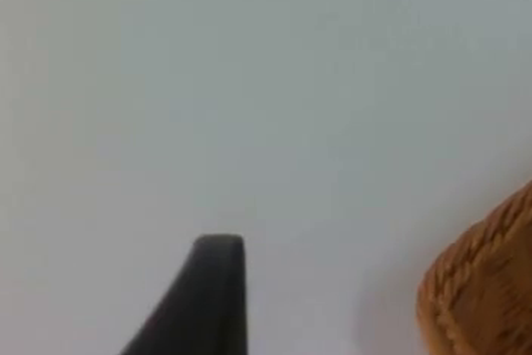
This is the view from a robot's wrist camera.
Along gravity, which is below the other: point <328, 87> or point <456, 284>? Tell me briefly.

It's point <328, 87>.

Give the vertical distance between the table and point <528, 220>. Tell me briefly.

Its height is 0.059 metres.

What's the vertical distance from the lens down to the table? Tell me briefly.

It's 0.412 metres up.

